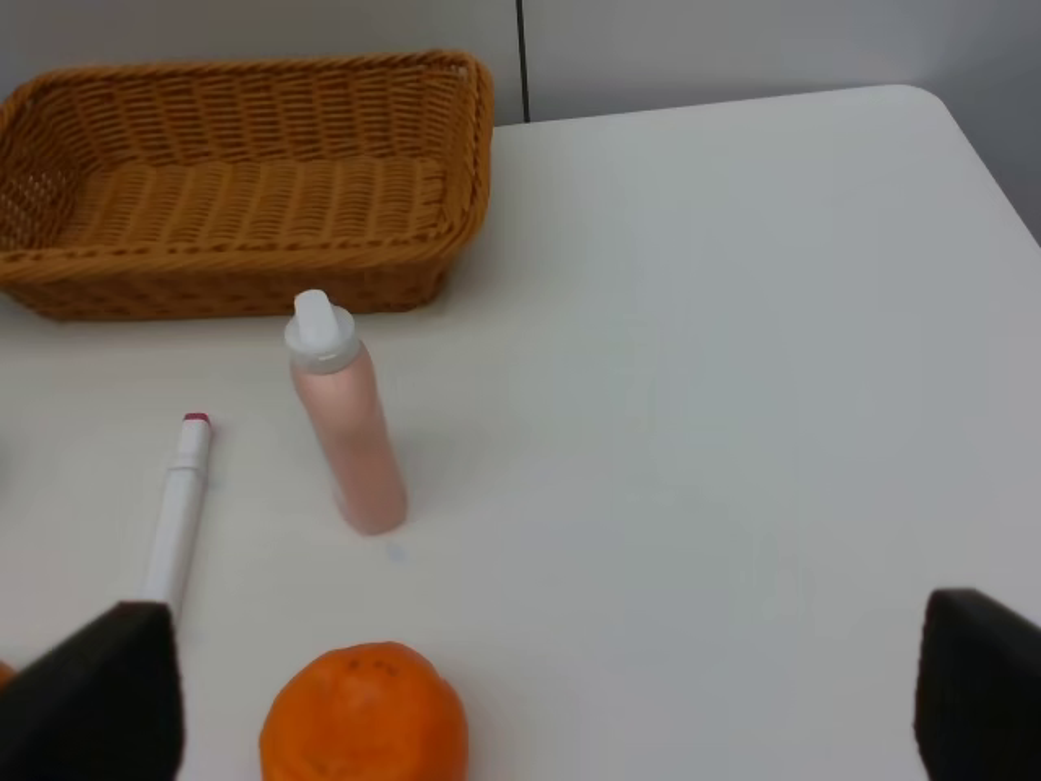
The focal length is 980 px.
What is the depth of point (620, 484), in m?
0.461
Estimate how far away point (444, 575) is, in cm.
43.4
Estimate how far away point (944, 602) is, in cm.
11.2
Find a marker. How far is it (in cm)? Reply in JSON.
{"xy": [176, 506], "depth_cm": 45.5}
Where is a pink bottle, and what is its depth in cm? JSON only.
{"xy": [345, 415], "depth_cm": 37.4}
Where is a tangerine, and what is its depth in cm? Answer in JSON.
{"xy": [366, 716], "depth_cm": 33.8}
